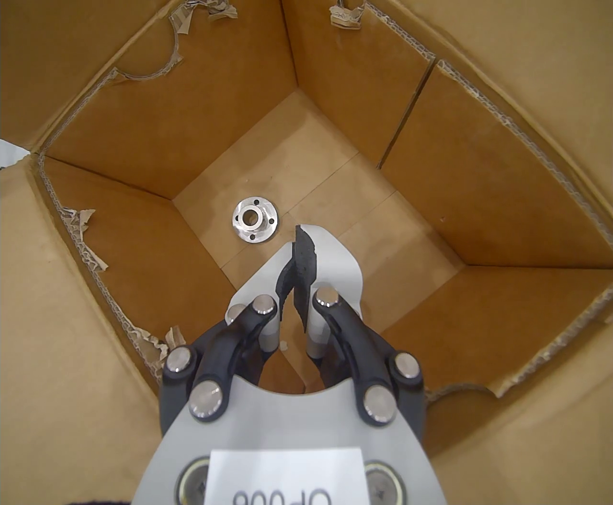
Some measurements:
(1) Give me the range from the camera to point (222,410).
Solution: 5.5 cm
(2) Compare point (480,477) with point (132,371): which one is closer to the camera?
Solution: Point (480,477)
(3) Point (203,51) to point (480,477), how far?
Solution: 31.8 cm
(4) Between point (149,363) and point (451,37), what's closest to the camera?
Solution: Point (451,37)
(5) please estimate depth for point (152,413)
Solution: 12.0 cm
(6) How far is point (203,51) from me, looking through this camera?
Solution: 17.6 cm
(7) If you stretched a string from point (149,363) straight to point (132,371), how long would it be?
Solution: 0.9 cm
